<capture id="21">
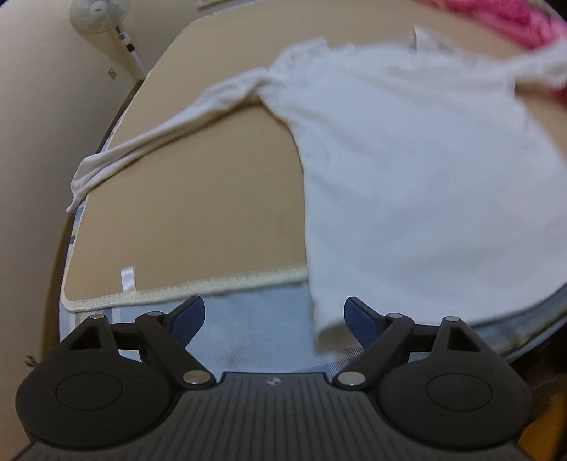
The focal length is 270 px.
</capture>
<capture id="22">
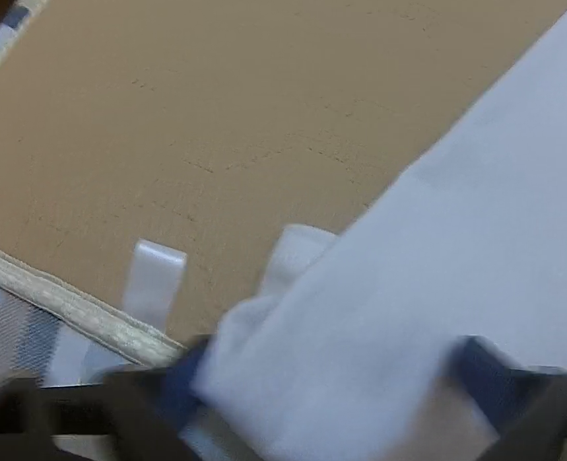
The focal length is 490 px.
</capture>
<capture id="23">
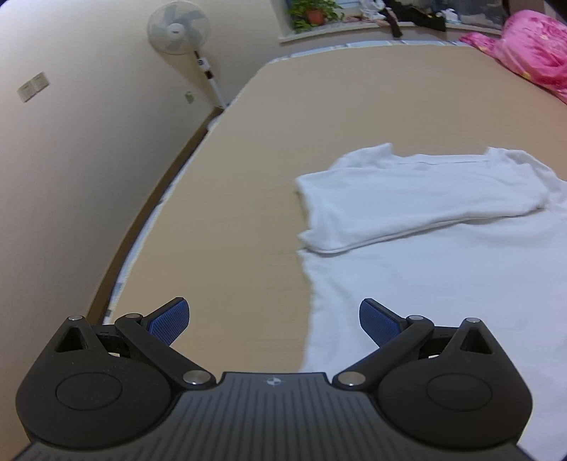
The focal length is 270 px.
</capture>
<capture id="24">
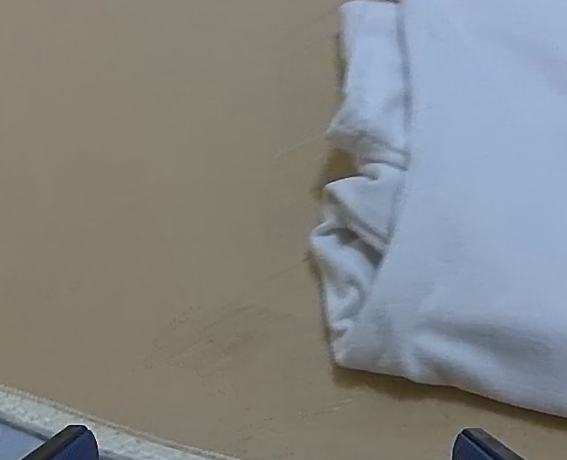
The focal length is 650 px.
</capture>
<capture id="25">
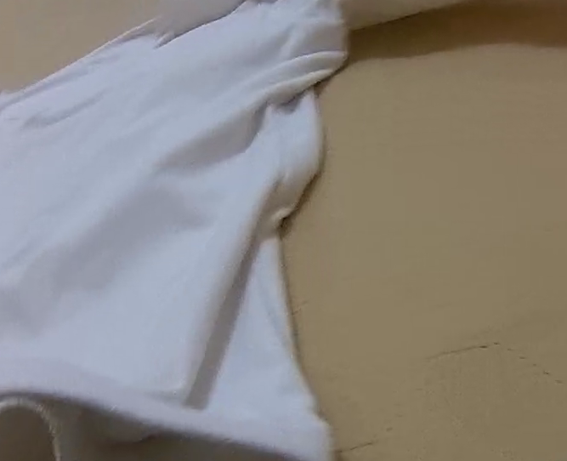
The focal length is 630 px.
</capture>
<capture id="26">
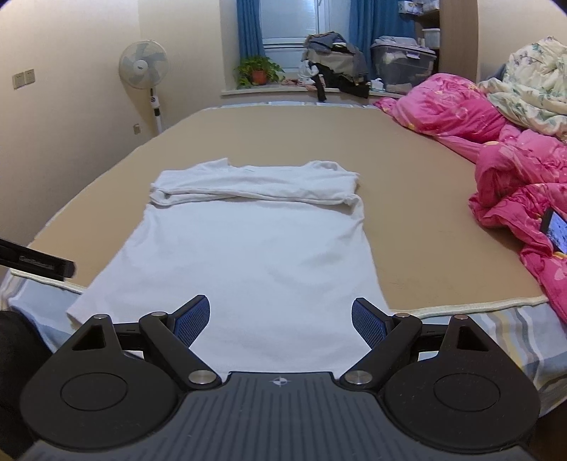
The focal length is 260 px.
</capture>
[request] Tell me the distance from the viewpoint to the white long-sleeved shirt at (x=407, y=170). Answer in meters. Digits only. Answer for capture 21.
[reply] 0.277
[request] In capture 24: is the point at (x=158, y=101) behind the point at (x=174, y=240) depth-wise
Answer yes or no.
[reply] Yes
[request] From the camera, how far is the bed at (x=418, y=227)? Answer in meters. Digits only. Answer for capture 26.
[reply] 0.500
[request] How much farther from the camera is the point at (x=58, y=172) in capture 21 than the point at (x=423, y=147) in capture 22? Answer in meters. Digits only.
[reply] 0.877
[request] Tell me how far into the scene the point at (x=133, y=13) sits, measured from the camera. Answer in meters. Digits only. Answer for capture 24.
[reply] 0.412
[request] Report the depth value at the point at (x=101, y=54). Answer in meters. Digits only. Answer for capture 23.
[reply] 1.046
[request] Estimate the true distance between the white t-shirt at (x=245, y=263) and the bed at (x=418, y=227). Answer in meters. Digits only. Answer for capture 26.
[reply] 0.356
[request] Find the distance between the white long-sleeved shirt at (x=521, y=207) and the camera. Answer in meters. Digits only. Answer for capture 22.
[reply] 0.203
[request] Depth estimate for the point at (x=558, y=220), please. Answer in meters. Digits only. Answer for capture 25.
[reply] 0.239
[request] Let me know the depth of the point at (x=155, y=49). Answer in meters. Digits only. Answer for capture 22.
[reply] 0.242
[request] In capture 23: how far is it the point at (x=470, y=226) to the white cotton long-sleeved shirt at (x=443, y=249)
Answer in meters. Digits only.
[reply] 0.059
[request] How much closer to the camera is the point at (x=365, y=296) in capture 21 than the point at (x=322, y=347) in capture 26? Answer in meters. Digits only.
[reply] 0.087
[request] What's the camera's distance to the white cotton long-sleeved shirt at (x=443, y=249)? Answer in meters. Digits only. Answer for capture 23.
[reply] 0.278
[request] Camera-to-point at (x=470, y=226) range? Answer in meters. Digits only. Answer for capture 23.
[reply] 0.279
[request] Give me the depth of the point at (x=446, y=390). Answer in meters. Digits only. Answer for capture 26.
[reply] 0.046
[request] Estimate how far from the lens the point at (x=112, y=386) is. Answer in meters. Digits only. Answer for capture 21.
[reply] 0.050
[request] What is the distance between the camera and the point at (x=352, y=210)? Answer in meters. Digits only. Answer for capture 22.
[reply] 0.207
